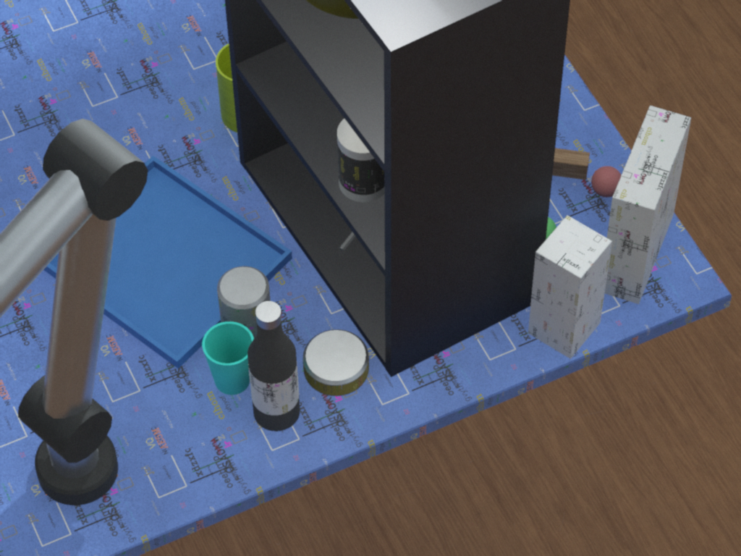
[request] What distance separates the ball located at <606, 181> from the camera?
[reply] 2.93 m.
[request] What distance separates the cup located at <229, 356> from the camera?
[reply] 2.79 m.
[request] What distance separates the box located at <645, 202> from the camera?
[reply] 2.69 m.
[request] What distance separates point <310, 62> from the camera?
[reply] 2.53 m.
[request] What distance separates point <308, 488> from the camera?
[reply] 3.48 m.
